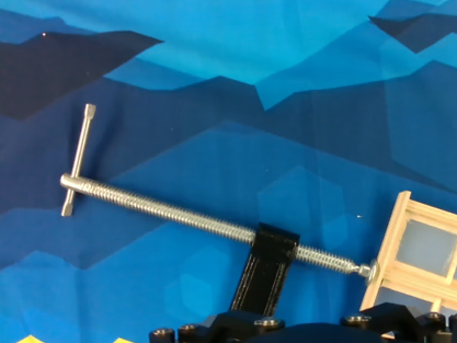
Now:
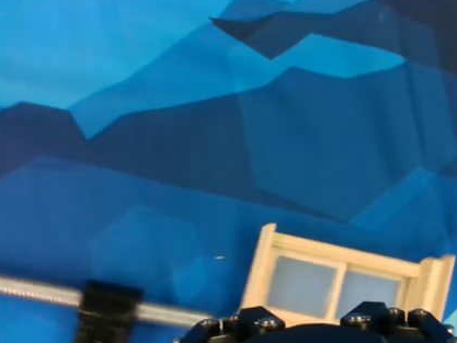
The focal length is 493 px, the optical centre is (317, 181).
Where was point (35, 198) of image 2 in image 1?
[221, 154]
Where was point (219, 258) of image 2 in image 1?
[359, 216]
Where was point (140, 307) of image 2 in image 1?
[298, 248]
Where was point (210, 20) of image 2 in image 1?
[369, 18]
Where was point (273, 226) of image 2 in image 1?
[408, 193]
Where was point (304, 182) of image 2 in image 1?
[435, 159]
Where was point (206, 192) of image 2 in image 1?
[353, 161]
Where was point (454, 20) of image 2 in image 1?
out of view
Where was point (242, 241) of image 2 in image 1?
[379, 204]
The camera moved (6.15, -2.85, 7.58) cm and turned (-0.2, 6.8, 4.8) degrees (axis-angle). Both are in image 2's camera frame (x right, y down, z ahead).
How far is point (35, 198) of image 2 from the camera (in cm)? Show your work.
In image 1: (221, 154)
Lens distortion: small
Corrected for the turn = (221, 154) rotated by (0.2, -6.8, -4.8) degrees = (156, 162)
Parallax in x = 156 − 35 = 121 px
Pixels from centre = 156 − 317 = -161 px
Depth = (focal length × move right − pixels from centre × move ahead) / parallax = (493 × 6.15 − (-161) × 7.58) / 121 = (3031.95 − (-1220.38)) / 121 = 4252.33 / 121 = 35.1 cm
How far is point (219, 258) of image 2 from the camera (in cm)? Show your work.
In image 1: (359, 216)
Lens distortion: small
Corrected for the turn = (359, 216) rotated by (0.2, -6.8, -4.8) degrees = (303, 213)
Parallax in x = 303 − 219 = 84 px
Pixels from centre = 303 − 317 = -14 px
Depth = (focal length × move right − pixels from centre × move ahead) / parallax = (493 × 6.15 − (-14) × 7.58) / 84 = (3031.95 − (-106.12)) / 84 = 3138.07 / 84 = 37.4 cm
